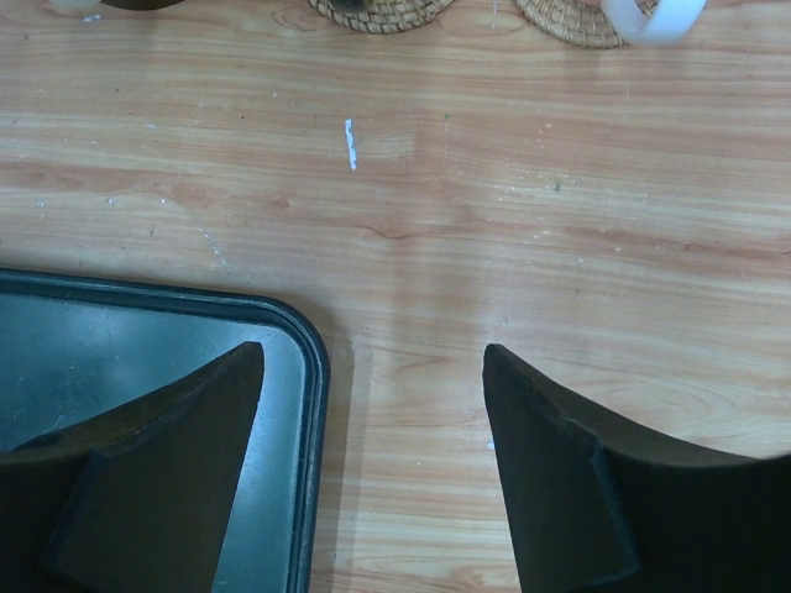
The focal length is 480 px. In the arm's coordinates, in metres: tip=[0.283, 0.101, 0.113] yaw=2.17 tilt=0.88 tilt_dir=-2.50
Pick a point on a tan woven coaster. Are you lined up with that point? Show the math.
Tan woven coaster: at (572, 21)
Where the gripper would land, going straight down: (389, 334)
Gap right in the picture ≈ 0.090 m
Gap up in the picture ≈ 0.154 m
Picture right, in the arm's axes = (cos(yaw), sin(yaw)) = (cos(2.17), sin(2.17)) = (-0.564, 0.826)
Picture up, in the arm's axes = (-sin(yaw), cos(yaw)) = (-0.826, -0.564)
Move = gap right · picture right + gap up · picture up = 0.090 · (-0.564, 0.826) + 0.154 · (-0.826, -0.564) = (-0.178, -0.013) m
Goal = tip + move = (0.283, 0.101) + (-0.178, -0.013) = (0.105, 0.088) m
Length of the move = √((-0.178)² + (-0.013)²) = 0.178 m
Lined up (within 0.02 m)? 0.178 ≥ 0.02, so no
